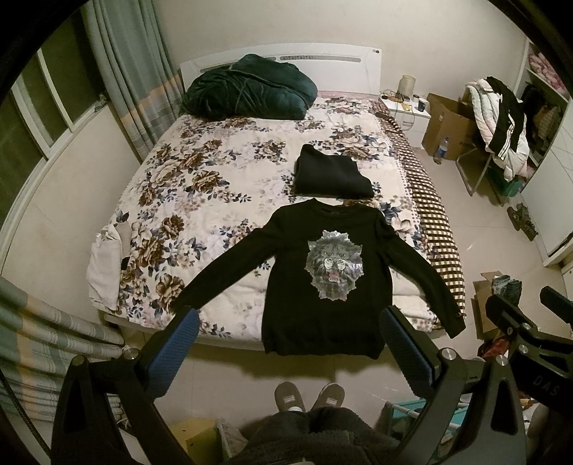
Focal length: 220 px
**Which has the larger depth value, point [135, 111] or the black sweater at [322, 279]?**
point [135, 111]

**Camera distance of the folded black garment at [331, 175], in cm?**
91.0cm

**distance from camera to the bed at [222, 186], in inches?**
39.9in

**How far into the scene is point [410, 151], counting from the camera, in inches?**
44.7in

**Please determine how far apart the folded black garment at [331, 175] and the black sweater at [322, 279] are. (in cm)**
44.9cm

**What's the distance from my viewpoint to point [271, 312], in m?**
0.721m

